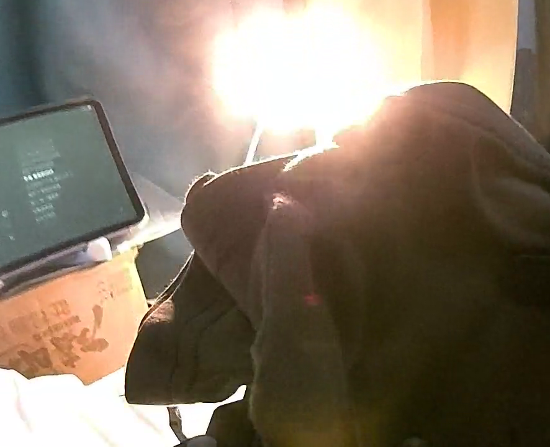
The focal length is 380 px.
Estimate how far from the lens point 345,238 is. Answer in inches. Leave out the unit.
3.9

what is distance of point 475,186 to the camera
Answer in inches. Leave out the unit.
4.2

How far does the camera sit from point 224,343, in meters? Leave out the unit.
0.102

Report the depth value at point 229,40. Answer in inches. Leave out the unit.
15.5

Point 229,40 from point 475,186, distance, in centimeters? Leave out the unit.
36.5

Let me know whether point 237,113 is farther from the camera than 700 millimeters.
No.

